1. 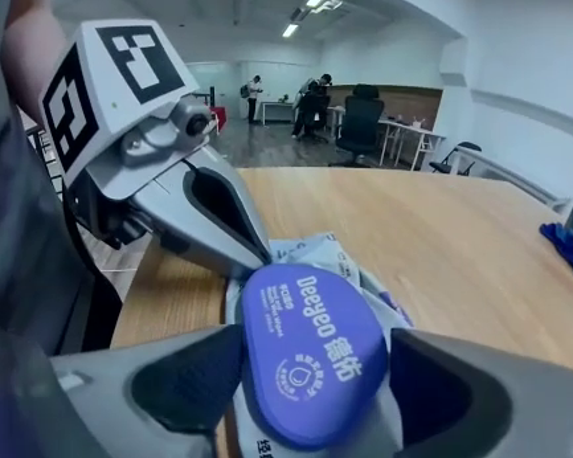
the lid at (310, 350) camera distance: 3.3 in
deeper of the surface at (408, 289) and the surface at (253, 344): The surface at (408, 289)
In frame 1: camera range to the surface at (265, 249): 6.4 in
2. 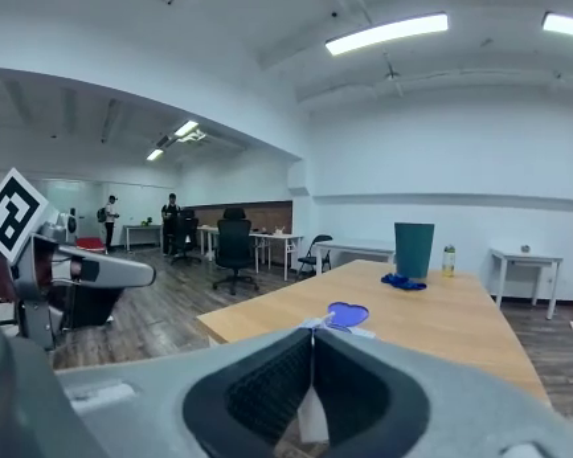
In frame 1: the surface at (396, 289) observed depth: 6.2 in
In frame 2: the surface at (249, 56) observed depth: 87.5 in
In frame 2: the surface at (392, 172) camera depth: 102.7 in
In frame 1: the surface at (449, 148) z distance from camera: 80.7 in
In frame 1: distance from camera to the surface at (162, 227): 4.6 in
